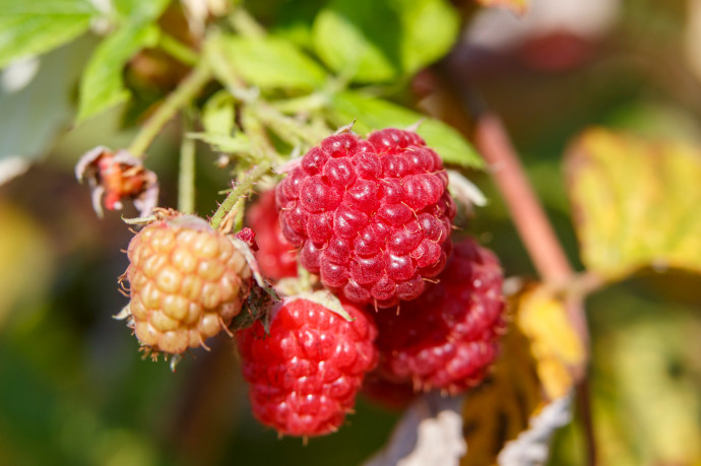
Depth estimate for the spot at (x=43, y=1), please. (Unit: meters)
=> approx. 0.151 meters
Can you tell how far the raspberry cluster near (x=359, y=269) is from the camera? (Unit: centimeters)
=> approx. 12.3 centimeters
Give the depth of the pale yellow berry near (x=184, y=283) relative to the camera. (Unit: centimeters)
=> approx. 11.7 centimeters
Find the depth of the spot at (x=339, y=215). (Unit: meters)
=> approx. 0.123 meters
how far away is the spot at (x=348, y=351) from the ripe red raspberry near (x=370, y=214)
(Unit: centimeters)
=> approx. 1.7 centimeters
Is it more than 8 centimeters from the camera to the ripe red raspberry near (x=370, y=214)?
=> yep
